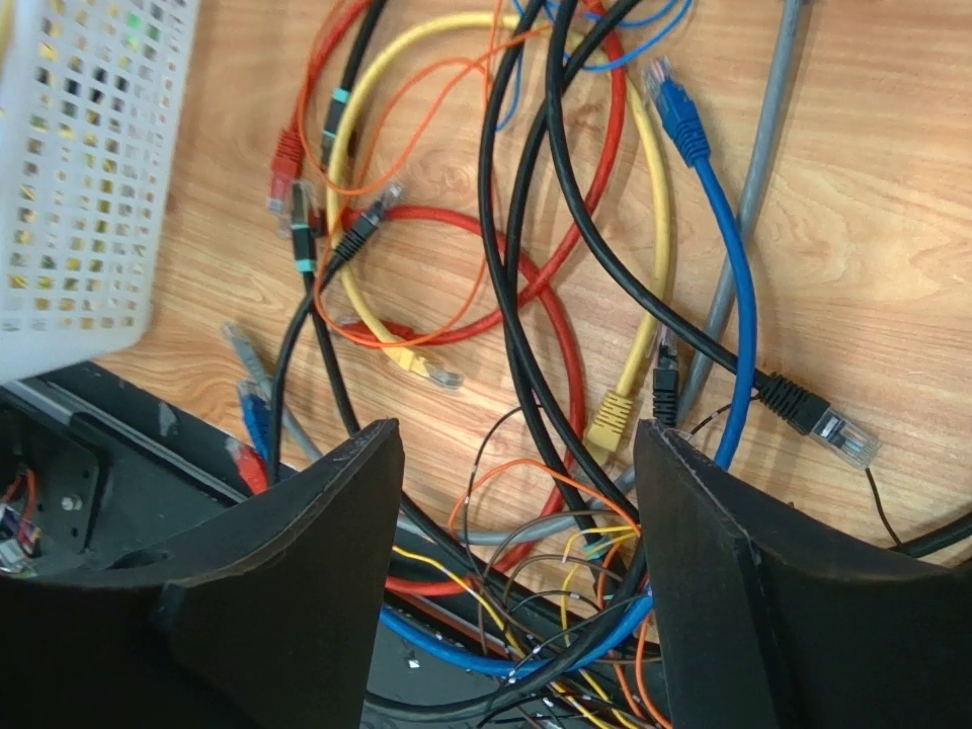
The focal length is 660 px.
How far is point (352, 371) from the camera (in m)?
0.328
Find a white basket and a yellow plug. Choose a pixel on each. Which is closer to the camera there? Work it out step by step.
White basket: pixel (1, 315), depth ≈ 29.2 cm
Yellow plug: pixel (603, 433), depth ≈ 25.9 cm
Compare the depths: 25.9 < 29.2
Answer: yellow plug
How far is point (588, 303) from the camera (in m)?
0.273
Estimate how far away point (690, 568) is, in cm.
9.6
